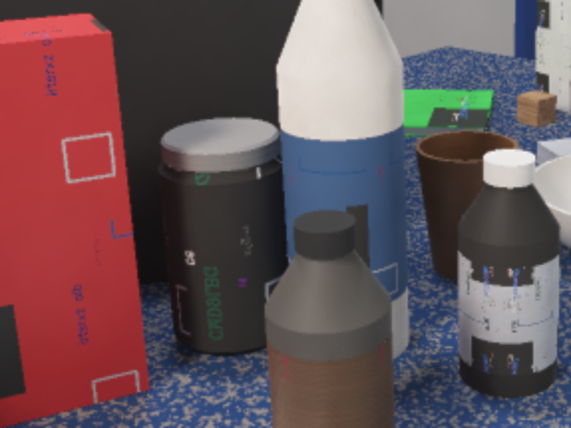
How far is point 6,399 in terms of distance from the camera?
0.610 metres

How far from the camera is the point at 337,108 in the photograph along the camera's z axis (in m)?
0.580

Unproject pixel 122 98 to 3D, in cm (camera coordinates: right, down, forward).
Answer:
(-11.3, -8.2, 73.0)

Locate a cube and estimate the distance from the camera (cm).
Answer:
[536, 108], 108.5 cm

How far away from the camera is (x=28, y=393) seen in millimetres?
613

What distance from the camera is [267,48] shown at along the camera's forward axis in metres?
0.714

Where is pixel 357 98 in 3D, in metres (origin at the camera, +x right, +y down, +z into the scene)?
(0.041, -0.066, 0.578)

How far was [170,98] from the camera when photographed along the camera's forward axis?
2.393 feet

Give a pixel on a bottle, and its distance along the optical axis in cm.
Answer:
[345, 96], 57.7 cm

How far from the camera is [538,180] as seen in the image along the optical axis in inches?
31.38

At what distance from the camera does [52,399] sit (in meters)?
0.620

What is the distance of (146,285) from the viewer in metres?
0.780
